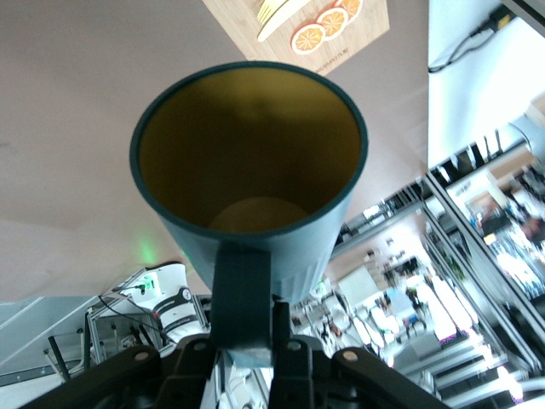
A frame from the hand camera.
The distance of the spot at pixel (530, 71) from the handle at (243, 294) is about 137cm.
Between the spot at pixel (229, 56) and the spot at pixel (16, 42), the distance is 27cm.
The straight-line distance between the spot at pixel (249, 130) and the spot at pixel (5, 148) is 52cm.
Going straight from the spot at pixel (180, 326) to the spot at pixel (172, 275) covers 17cm.
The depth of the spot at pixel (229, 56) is 52cm.
